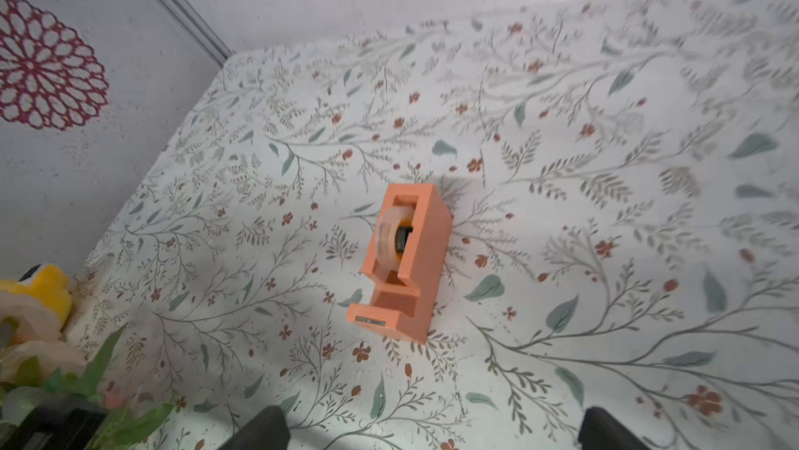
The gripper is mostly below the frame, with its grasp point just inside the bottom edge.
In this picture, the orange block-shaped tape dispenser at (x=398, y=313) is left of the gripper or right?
Left.

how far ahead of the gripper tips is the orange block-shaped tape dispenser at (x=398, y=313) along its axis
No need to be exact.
4 inches.

